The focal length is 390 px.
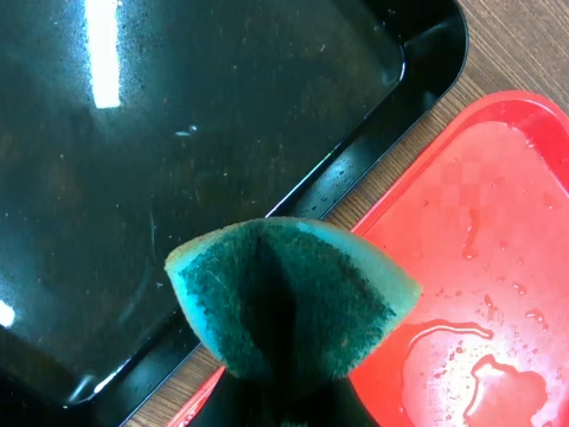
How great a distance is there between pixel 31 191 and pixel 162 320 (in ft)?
0.28

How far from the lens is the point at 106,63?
0.565ft

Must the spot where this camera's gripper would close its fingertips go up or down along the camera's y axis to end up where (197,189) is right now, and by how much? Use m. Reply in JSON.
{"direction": "up", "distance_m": 0.046}

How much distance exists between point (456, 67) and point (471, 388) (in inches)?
7.60

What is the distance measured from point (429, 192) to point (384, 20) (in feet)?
0.30

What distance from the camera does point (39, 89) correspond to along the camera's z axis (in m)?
0.17

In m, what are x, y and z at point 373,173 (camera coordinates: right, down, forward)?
(0.047, -0.021, 0.203)

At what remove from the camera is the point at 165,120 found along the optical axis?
0.18 metres

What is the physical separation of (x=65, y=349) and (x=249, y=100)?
0.496ft

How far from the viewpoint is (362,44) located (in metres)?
0.19

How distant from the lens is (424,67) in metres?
0.18

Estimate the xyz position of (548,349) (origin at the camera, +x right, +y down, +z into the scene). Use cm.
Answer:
(17.1, 8.8, 24.5)

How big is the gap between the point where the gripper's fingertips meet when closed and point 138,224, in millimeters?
118

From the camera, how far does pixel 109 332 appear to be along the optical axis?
19.1 cm

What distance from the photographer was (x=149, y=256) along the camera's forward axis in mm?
189

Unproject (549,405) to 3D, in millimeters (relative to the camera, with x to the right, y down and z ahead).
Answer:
(178, 128, 253)

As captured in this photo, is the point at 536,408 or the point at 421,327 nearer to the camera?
the point at 421,327

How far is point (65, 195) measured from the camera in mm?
177

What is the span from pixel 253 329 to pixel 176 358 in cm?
12.2

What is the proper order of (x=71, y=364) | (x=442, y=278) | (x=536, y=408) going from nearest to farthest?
(x=71, y=364), (x=442, y=278), (x=536, y=408)

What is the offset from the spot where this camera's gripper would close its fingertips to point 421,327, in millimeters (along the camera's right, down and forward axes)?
(80, 33, 129)

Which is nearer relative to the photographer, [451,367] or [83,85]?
[83,85]

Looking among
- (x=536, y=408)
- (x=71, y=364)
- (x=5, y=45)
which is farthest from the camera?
(x=536, y=408)

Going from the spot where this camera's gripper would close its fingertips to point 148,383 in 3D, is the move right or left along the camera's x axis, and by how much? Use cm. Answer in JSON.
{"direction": "left", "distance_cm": 6.2}

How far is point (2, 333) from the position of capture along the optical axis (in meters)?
0.18

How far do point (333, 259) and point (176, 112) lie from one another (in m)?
0.14

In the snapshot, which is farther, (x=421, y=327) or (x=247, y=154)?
(x=421, y=327)
